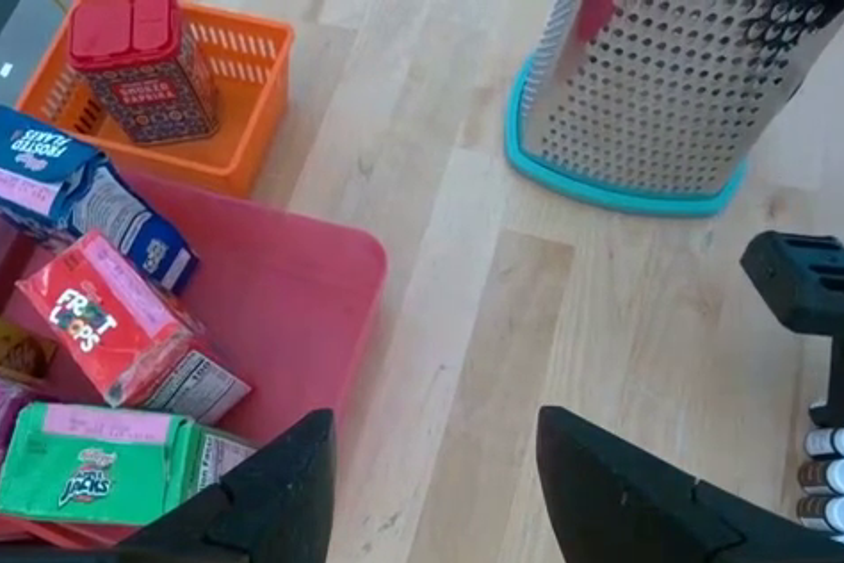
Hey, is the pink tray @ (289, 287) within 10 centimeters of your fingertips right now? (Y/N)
N
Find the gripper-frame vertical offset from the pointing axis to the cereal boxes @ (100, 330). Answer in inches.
down 1.0 inches
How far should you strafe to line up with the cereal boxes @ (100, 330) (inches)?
left 4.9 inches
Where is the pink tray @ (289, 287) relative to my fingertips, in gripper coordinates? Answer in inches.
left 2.7 inches, down 1.8 inches, forward 10.0 inches
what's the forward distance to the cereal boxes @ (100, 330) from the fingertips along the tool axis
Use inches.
approximately 4.8 inches
